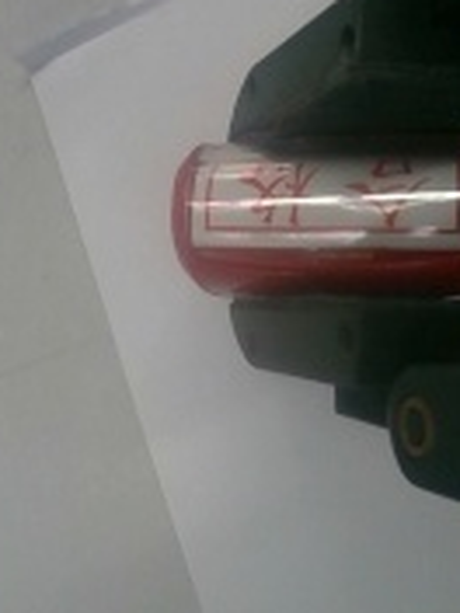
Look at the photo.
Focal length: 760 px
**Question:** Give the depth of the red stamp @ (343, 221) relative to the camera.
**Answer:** The camera is 4 inches from the red stamp @ (343, 221).

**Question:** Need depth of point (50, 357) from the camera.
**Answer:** I'd say 6 inches.

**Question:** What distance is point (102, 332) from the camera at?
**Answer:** The depth is 6 inches.

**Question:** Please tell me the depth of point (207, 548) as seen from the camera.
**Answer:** 6 inches.

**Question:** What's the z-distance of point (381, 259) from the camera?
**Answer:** Its depth is about 3 inches.

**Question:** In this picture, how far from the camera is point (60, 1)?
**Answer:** Depth: 6 inches.

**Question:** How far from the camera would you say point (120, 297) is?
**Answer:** Around 6 inches.

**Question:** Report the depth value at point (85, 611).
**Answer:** Around 6 inches.

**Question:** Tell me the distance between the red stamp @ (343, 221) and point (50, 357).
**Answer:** Around 3 inches.

